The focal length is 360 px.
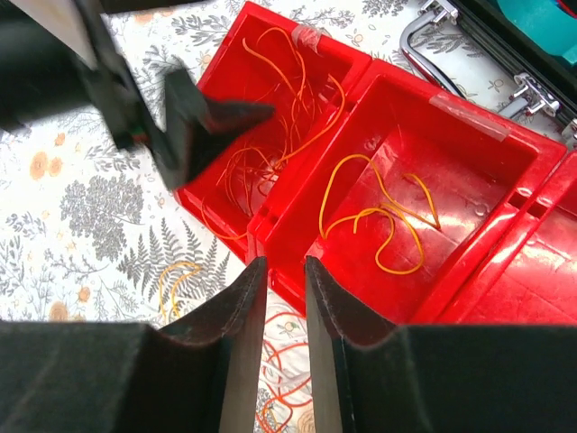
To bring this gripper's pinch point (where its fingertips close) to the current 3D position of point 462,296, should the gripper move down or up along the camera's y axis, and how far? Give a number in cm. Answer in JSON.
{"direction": "down", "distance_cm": 2.1}

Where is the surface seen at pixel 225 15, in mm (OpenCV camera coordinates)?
(-69, -223, 383)

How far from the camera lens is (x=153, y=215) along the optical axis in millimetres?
395

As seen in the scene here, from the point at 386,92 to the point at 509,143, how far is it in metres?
0.083

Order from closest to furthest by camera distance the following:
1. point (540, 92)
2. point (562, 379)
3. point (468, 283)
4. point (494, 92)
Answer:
point (562, 379) < point (468, 283) < point (540, 92) < point (494, 92)

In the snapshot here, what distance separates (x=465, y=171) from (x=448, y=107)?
0.082 m

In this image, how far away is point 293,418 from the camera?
0.985 feet

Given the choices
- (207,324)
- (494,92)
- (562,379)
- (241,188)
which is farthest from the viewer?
(241,188)

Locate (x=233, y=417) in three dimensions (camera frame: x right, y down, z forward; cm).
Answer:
(-1.2, 4.3, 7.7)

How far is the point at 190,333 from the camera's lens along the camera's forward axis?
7.1cm

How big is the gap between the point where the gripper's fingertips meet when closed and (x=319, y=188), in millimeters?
112

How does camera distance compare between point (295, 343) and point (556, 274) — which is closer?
point (556, 274)

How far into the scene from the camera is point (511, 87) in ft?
0.846

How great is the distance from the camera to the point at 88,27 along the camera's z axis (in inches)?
5.03

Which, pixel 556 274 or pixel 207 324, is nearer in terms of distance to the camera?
pixel 207 324

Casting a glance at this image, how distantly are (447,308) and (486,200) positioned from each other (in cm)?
10.5

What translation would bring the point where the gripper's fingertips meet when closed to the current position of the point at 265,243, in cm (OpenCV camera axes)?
(-1.4, -0.4, 9.2)

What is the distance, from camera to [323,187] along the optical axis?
0.253 metres

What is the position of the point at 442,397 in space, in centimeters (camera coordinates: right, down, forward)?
(1.4, 1.6, 3.1)

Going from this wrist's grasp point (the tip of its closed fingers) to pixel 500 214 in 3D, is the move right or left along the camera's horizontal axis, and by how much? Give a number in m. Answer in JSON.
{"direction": "right", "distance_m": 0.113}

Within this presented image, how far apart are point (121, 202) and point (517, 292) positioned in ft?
1.328

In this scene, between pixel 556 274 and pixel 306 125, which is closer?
pixel 556 274

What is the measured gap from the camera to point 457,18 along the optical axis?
25.5cm

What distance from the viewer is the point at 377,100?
0.772ft

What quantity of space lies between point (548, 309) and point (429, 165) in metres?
0.127

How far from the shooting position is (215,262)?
352 mm

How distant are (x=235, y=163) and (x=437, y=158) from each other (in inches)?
7.22
